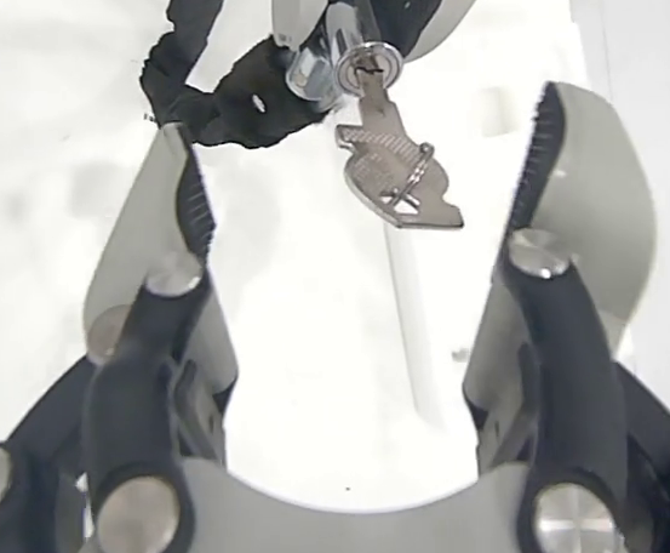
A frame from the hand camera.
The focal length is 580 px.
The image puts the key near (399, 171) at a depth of 13.5 cm.
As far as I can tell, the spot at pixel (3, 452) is 8.1 cm from the camera.
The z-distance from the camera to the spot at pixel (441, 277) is 46.7 cm.
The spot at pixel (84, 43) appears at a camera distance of 38.3 cm.
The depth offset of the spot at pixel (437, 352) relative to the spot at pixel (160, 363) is 39.2 cm.
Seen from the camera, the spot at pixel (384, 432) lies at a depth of 50.4 cm.
